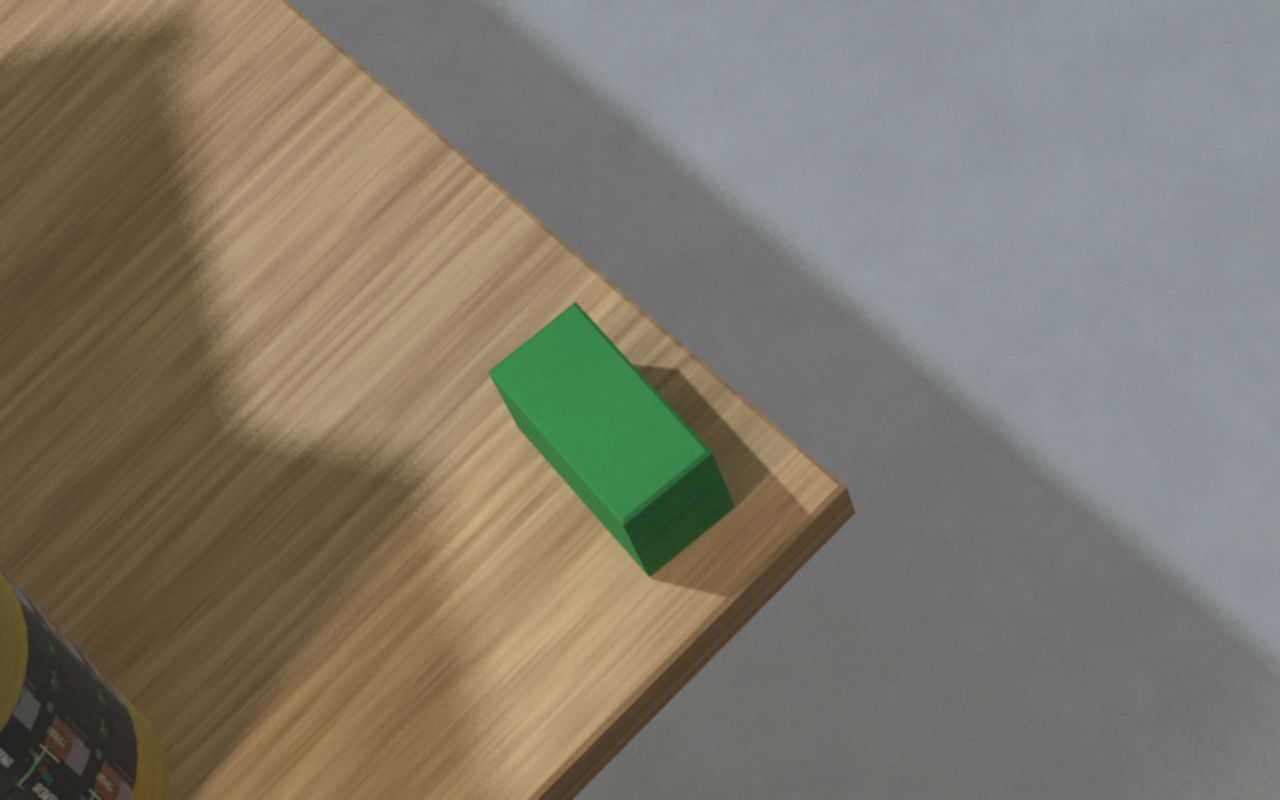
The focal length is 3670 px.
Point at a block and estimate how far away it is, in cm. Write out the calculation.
Location: (613, 439)
Endpoints: (527, 340), (699, 536)
Size in the image = √((699 − 527)² + (536 − 340)²) = 261 px
Physical size ≈ 9.1 cm
Depth = focal length × physical size ÷ size in the image = 3670 × 9.1 ÷ 261 = 128.0 cm
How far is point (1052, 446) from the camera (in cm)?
218.2
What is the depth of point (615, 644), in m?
1.27
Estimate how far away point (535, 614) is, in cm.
128.2
